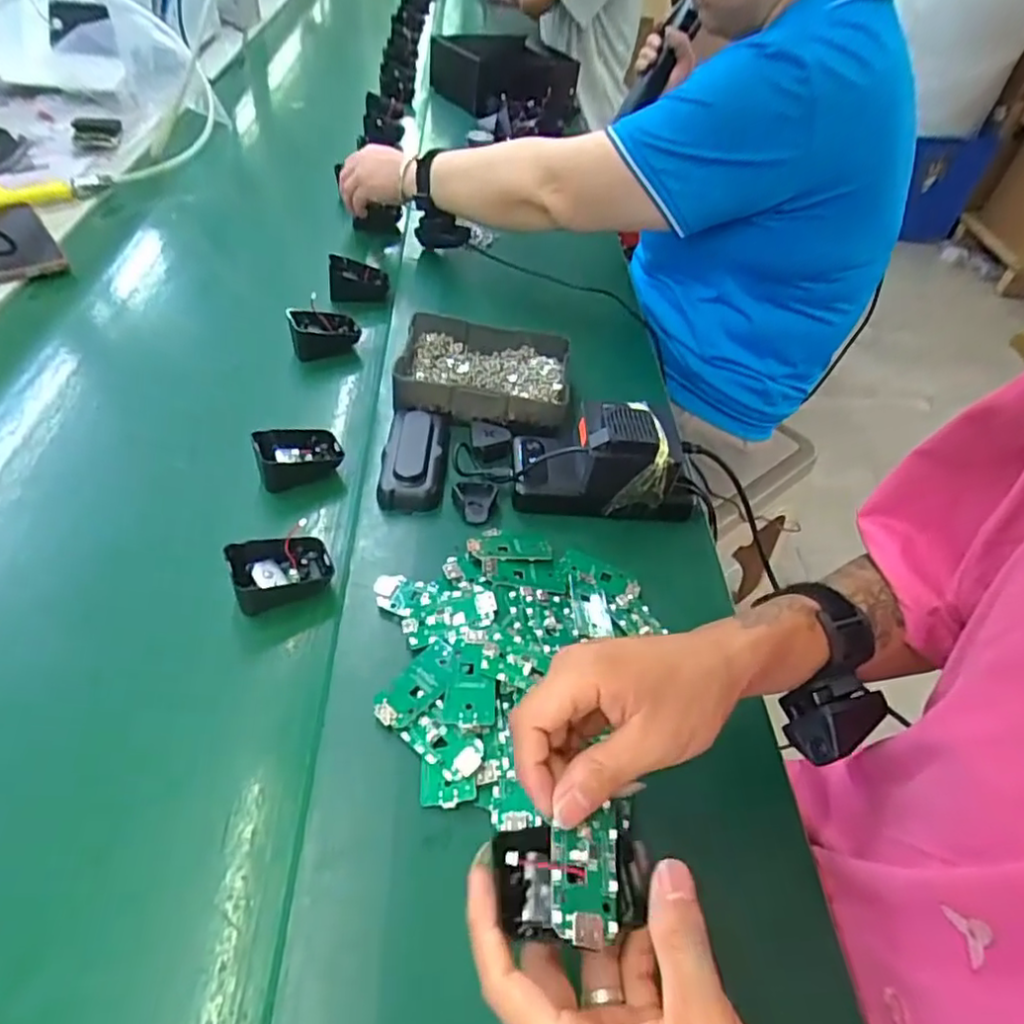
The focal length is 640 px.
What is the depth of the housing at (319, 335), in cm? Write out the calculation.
Edges: (290, 334), (361, 334)
True span ≈ 7.3 cm
Apparent span = 361 − 290 = 71 px
Depth = focal length × true span ÷ apparent span = 640 × 7.3 ÷ 71 = 65.8 cm
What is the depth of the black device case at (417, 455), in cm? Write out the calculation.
Edges: (421, 410), (406, 513)
True span ≈ 8.9 cm
Apparent span = √((421 − 406)² + (513 − 410)²) = 104 px
Depth = focal length × true span ÷ apparent span = 640 × 8.9 ÷ 104 = 54.8 cm
